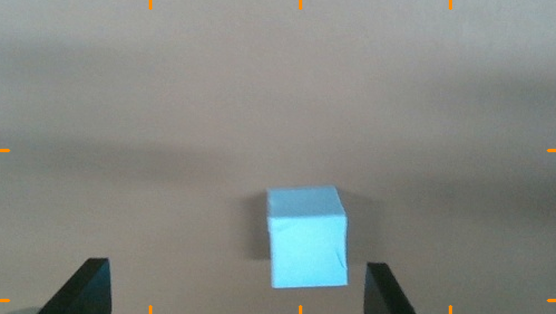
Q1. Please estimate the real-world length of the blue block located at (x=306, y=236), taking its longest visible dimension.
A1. Roughly 7.9 cm.

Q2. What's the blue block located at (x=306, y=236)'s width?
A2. Roughly 5.5 cm.

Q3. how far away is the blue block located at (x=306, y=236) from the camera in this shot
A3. Roughly 30.7 cm.

